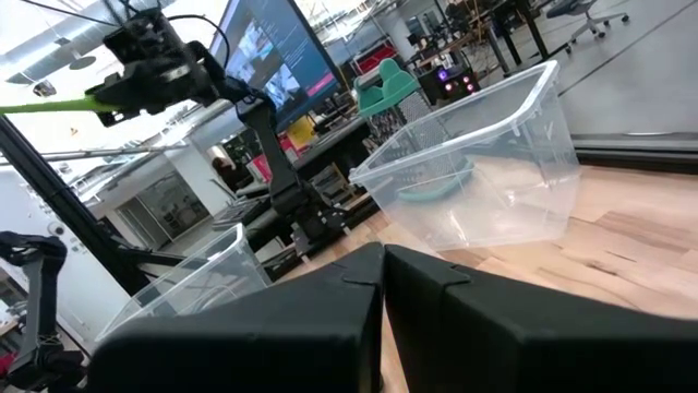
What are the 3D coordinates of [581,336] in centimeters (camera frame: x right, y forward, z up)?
(2.9, 4.3, -1.7)

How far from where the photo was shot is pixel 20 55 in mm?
3345

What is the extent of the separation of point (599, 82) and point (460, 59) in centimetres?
176.6

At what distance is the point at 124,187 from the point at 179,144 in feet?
2.716

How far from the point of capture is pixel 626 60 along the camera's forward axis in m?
3.372

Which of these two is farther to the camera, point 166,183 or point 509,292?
point 166,183

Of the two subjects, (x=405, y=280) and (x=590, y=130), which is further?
(x=590, y=130)

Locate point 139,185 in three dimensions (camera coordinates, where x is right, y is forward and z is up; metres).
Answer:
(-2.615, 4.398, 0.176)

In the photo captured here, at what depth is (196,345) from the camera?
0.139ft

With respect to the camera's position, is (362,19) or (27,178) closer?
(27,178)

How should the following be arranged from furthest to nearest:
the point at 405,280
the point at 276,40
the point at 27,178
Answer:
the point at 276,40
the point at 27,178
the point at 405,280

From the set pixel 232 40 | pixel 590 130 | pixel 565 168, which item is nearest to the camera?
pixel 565 168

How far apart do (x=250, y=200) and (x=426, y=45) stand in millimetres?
4053

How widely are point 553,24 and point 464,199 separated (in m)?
5.412

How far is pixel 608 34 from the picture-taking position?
4187 millimetres

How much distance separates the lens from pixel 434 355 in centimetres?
7.5

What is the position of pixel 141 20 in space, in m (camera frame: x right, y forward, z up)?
(-0.278, 0.470, 0.240)

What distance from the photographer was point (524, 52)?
467.3 centimetres

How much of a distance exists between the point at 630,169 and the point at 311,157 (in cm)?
87.3

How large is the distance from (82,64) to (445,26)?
13.709 ft

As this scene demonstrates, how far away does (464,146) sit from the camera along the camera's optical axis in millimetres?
355

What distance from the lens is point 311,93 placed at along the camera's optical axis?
114.3cm

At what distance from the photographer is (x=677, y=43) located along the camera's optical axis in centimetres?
306.5
